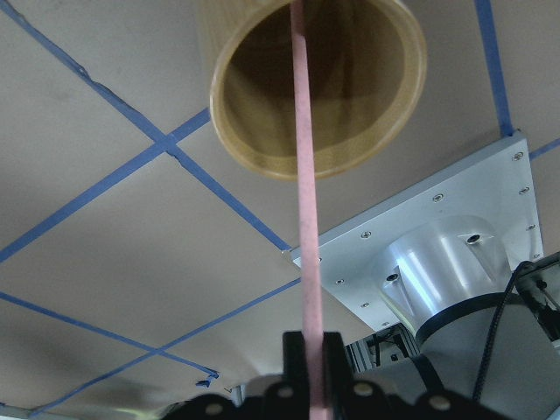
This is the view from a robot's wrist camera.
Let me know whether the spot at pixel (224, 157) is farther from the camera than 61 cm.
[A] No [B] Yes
[A]
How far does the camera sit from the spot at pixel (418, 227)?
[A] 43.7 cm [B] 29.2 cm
[A]
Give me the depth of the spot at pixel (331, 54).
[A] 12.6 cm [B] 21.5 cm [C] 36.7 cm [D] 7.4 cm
[B]
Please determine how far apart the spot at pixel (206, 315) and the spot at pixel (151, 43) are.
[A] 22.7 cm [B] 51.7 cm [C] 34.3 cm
[C]
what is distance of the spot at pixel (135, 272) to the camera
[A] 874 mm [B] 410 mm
[B]
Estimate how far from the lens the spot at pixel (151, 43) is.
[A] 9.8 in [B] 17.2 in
[A]
